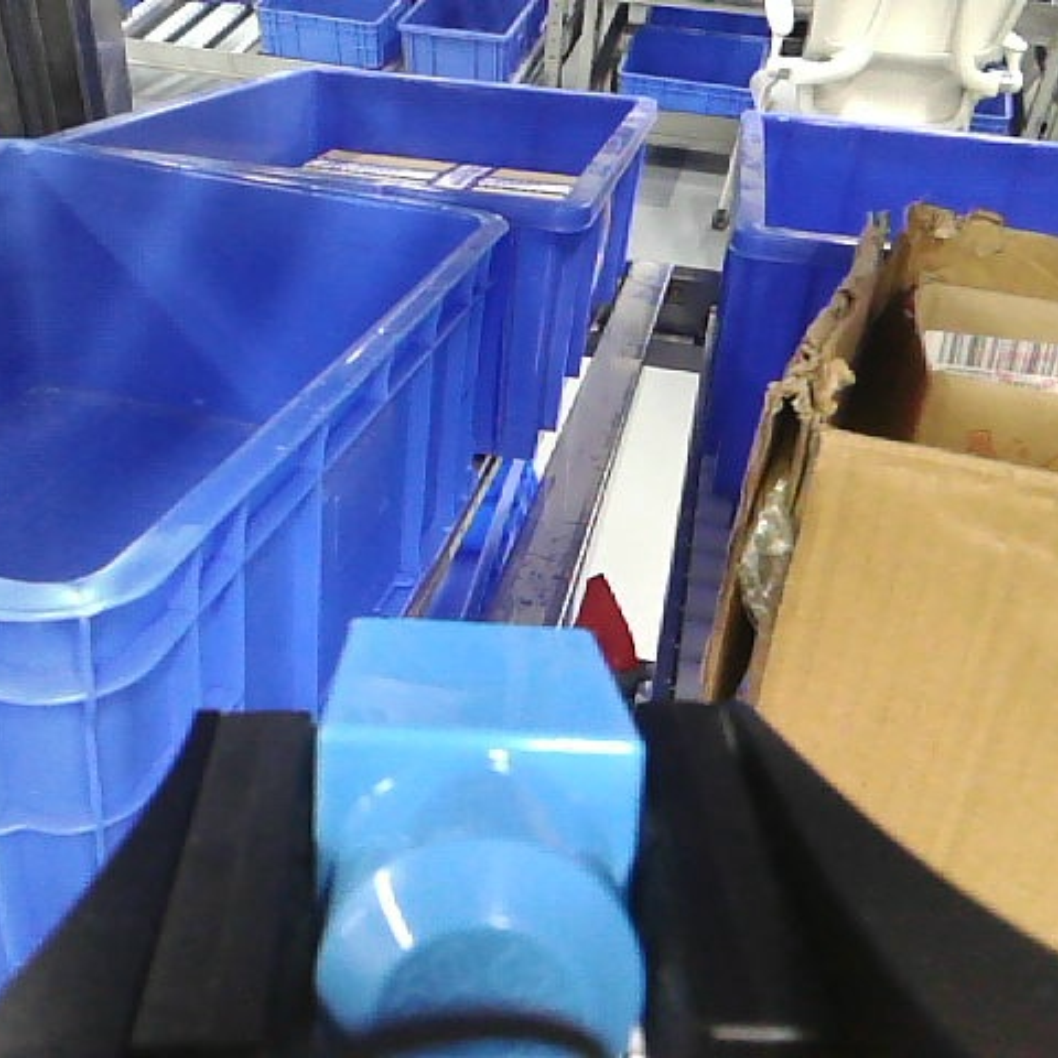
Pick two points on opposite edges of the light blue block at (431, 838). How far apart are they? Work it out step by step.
Real span ≈ 2.9 cm
Opposite edges: (314, 838), (638, 838)
Apparent span = 638 - 314 = 324 px
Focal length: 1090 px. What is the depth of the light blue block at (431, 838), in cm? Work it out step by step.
Distance = focal length × real span / apparent span = 1090 × 2.9 / 324 = 9.8 cm
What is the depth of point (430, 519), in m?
0.612
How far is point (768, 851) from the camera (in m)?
0.093
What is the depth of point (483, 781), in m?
0.098
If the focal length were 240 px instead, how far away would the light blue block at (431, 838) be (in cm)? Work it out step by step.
Distance = focal length × real span / apparent span = 240 × 2.9 / 324 = 2.1 cm
